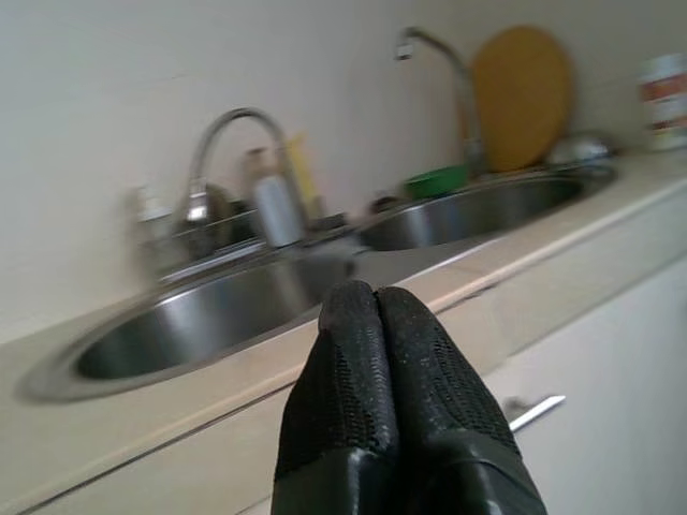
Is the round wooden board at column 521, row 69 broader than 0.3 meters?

no

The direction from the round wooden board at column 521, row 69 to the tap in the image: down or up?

down

